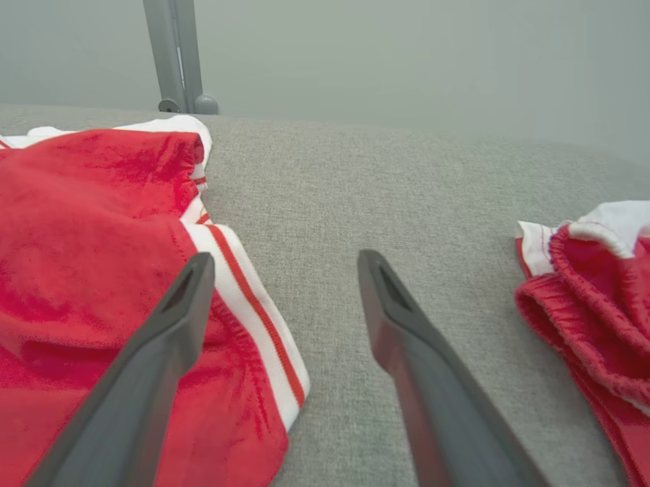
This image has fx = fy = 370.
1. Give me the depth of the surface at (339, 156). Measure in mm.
approximately 281 mm
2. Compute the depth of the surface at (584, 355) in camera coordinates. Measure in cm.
approximately 14.4 cm
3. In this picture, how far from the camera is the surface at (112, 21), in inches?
approximately 20.0 in
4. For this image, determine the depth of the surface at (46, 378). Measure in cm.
approximately 12.5 cm
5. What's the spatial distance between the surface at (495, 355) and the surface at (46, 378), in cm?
approximately 18.2 cm
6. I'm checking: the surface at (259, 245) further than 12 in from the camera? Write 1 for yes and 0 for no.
0
